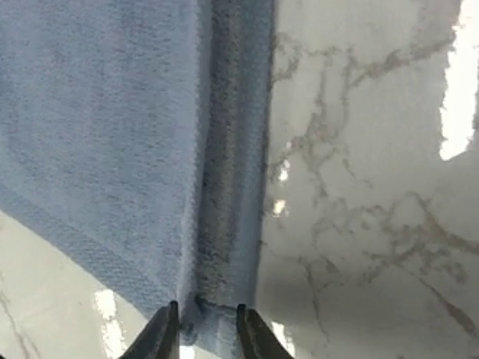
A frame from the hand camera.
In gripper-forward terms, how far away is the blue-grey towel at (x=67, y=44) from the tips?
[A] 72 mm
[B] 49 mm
A
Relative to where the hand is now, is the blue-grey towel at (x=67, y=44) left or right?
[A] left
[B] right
A
